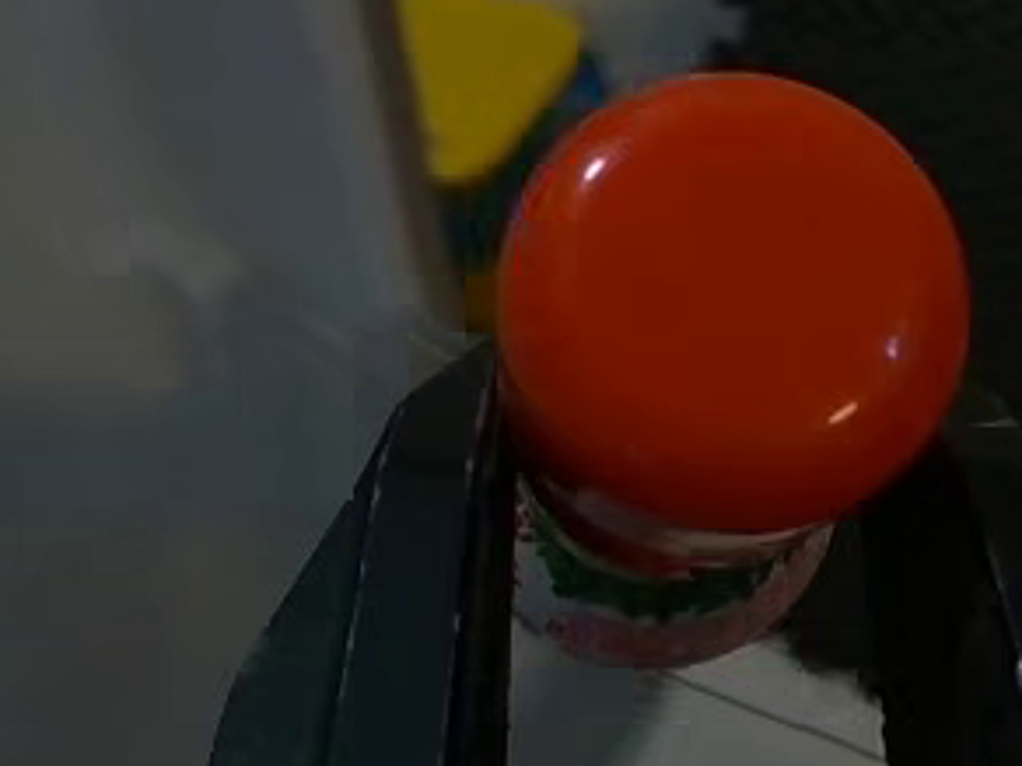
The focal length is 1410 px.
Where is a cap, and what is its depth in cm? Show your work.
Location: (736, 299)
Endpoints: (495, 304), (967, 304)
Span in pixels = 967 − 495 = 472 px
Physical span ≈ 2.8 cm
Depth = focal length × physical span / span in pixels = 1410 × 2.8 / 472 = 8.4 cm
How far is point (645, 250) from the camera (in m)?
0.084
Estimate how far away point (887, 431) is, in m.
0.080
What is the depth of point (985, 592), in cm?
8.0
